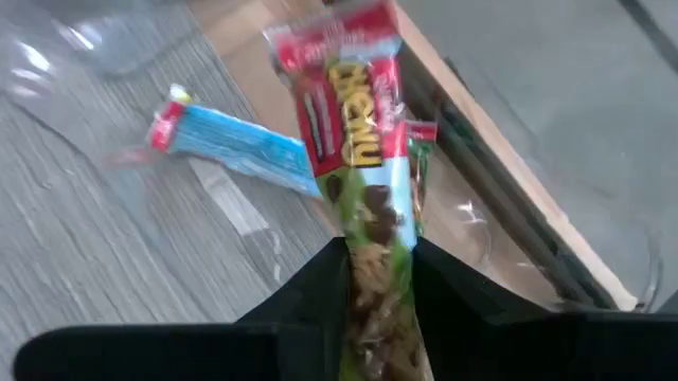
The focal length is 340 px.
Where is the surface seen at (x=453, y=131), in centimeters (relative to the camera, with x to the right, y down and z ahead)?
(7.8, -4.2, 24.6)

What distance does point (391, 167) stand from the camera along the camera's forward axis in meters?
0.091

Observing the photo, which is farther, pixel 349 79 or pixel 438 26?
pixel 438 26

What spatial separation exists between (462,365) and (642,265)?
0.929 feet

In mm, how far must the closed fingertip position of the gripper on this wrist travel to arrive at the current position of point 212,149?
162

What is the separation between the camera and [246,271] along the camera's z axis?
230 millimetres

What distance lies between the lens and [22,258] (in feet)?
0.707

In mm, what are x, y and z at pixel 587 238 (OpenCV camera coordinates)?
(183, 37, 256)

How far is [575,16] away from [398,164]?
0.304 metres

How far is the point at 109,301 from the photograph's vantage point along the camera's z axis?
219mm

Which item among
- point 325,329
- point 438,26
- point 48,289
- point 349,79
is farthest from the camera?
point 438,26

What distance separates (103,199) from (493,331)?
0.825 ft

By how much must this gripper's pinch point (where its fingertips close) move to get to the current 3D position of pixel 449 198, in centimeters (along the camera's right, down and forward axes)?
(6.6, -1.2, 14.2)

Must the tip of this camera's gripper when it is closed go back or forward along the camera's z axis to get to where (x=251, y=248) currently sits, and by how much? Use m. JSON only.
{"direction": "forward", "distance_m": 0.123}

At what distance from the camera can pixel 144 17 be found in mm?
240

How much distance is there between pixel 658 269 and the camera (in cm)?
26.2

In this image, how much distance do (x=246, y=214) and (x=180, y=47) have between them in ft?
0.420

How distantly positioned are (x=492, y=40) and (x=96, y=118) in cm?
29.5

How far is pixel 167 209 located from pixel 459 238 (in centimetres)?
20.5

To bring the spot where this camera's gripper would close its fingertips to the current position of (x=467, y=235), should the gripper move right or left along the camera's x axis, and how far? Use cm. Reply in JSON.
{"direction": "right", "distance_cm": 7.9}

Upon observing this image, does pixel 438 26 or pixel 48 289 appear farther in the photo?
pixel 438 26

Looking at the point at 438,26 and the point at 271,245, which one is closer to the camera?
the point at 271,245

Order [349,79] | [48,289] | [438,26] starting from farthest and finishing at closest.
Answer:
[438,26] → [48,289] → [349,79]

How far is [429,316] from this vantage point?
82 millimetres

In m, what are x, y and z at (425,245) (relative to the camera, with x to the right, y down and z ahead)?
(0.022, 0.015, 0.095)

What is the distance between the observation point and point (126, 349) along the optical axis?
34 mm

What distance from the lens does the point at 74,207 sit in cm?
22.2
